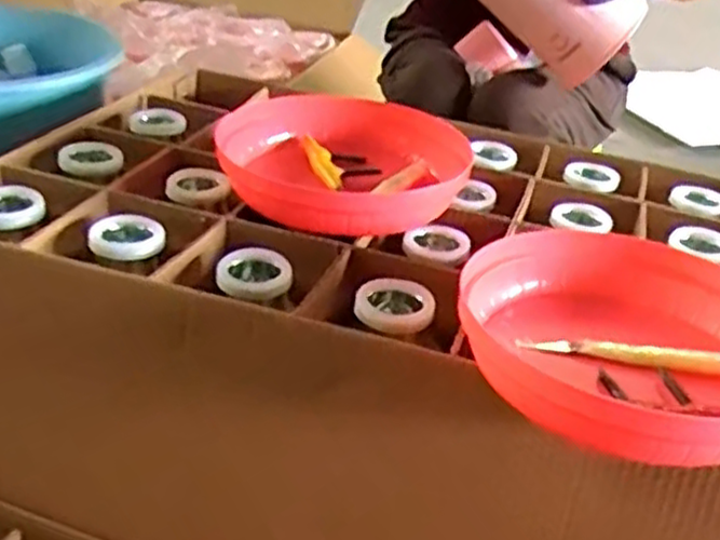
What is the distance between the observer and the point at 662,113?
2094 millimetres

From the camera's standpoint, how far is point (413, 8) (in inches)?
51.17

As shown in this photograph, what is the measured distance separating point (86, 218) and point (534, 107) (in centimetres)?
58.1

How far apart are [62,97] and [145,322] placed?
1.459ft

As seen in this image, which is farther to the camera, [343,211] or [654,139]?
[654,139]

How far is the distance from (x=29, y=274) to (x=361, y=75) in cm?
98.0

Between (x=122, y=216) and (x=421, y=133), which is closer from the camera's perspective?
(x=122, y=216)

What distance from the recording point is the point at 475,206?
0.784 meters

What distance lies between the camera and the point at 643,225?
784mm

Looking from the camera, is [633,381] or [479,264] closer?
[633,381]

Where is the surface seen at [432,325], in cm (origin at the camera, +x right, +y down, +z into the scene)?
(5.5, 4.2, 60.8)

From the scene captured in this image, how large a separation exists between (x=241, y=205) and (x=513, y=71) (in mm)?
523

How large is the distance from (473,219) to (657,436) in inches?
14.33

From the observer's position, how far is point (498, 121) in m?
1.025

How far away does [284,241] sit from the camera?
0.673 metres

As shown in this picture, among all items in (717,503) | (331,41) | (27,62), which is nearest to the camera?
(717,503)

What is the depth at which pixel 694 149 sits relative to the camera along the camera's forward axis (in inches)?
80.04

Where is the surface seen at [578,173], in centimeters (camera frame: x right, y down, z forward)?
(24.0, -10.6, 88.1)

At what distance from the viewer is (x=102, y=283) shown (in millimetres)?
603

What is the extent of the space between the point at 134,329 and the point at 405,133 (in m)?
0.358

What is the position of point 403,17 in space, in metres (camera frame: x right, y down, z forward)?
(0.070, -0.407, 1.303)

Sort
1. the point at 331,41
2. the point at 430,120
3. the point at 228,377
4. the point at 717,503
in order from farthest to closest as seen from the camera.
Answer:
the point at 331,41 → the point at 430,120 → the point at 228,377 → the point at 717,503

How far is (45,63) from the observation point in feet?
3.584
